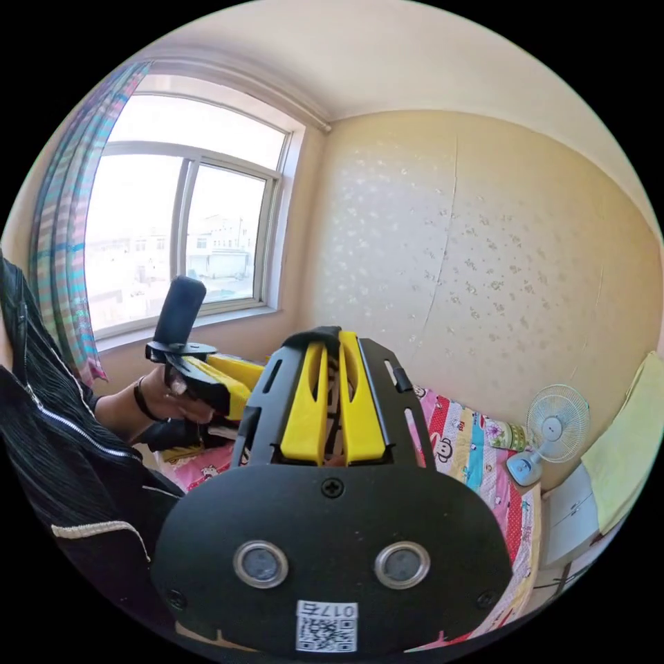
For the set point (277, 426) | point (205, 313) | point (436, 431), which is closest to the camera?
point (277, 426)

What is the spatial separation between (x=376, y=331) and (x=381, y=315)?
0.14 meters

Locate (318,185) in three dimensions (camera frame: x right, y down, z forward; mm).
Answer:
(-133, -1437, 1490)

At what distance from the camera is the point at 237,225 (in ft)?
4.44

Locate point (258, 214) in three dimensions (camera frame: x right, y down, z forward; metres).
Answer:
(-0.659, -1.100, 1.445)

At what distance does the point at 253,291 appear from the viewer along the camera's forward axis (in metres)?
1.71

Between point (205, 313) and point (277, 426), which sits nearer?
point (277, 426)

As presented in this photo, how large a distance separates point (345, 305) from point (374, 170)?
1162 mm

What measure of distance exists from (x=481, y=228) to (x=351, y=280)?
1042 millimetres

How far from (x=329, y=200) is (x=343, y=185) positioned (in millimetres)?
186

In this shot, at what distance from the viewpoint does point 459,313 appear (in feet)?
3.62

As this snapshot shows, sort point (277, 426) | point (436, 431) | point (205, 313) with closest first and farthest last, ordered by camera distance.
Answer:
point (277, 426) < point (436, 431) < point (205, 313)

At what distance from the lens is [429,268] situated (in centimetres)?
116.1

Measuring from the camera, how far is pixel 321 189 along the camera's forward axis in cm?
148.5

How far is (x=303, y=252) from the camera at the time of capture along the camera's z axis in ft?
5.66

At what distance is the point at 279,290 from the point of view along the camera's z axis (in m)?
1.69

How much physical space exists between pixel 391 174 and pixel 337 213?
0.56m

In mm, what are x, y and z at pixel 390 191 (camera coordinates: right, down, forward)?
(429, -1090, 1163)

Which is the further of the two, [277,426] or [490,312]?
[490,312]

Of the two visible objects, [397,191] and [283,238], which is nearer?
[397,191]

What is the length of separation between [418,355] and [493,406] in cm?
69.3

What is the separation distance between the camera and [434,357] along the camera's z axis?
126.9cm

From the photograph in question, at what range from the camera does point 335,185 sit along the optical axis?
140.1 centimetres
